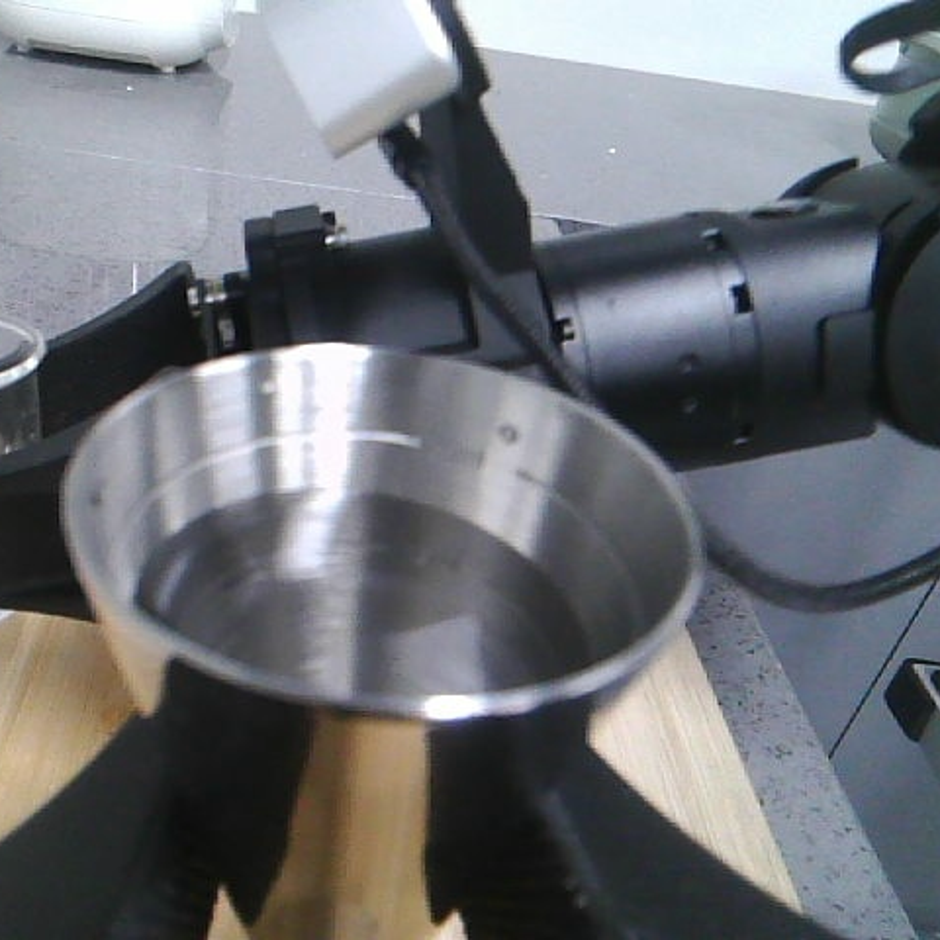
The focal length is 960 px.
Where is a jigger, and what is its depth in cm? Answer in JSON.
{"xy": [375, 572], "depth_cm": 9.2}
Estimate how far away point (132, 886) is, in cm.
6.6
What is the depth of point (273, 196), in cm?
61.7
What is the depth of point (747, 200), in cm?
77.3
